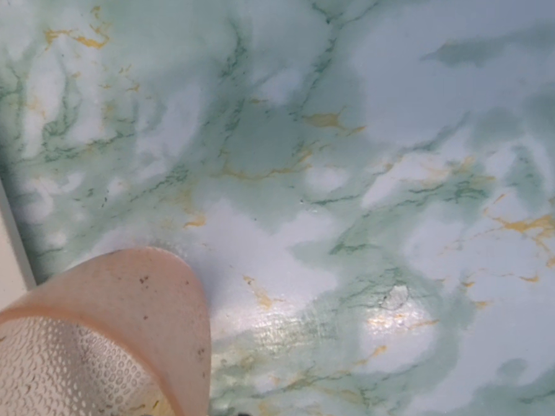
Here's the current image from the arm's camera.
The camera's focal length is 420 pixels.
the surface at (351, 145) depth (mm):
163
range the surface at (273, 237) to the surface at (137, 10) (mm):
99
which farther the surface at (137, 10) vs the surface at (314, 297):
surface at (314, 297)
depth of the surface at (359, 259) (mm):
173
